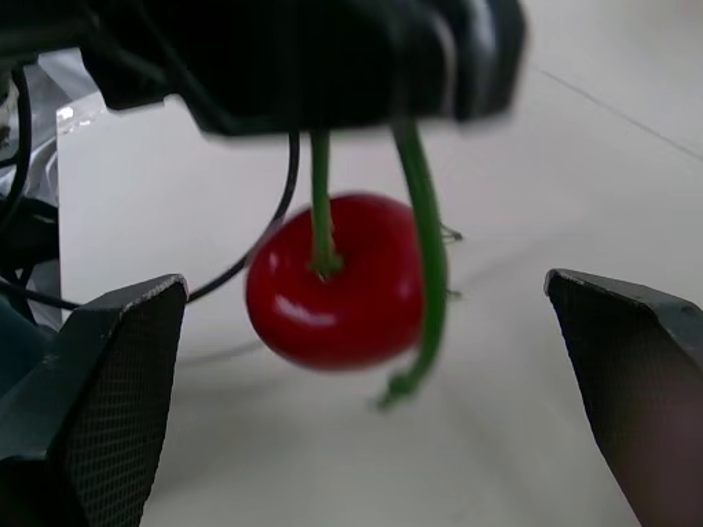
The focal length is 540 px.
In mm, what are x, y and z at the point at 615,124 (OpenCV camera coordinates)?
(169, -89, 350)

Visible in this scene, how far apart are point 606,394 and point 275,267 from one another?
0.184 feet

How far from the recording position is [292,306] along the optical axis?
92mm

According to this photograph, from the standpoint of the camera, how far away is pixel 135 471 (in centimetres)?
7.1

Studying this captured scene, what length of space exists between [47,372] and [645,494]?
0.257 feet

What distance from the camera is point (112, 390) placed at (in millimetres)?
65

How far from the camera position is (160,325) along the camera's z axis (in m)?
0.09

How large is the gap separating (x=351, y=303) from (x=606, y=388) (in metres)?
0.04

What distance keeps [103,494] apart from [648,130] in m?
0.37

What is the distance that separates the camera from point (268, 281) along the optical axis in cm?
9.4

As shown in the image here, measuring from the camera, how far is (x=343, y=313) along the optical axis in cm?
9.0

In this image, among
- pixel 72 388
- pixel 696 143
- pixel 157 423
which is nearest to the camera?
pixel 72 388

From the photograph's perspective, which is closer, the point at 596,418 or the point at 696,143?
the point at 596,418

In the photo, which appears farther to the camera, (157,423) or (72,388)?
(157,423)

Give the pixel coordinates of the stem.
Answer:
(322, 200)

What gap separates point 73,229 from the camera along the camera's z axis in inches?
16.38

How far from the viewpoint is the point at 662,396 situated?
0.232ft

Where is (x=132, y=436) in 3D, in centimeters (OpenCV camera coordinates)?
(-2.9, 2.3, 7.1)
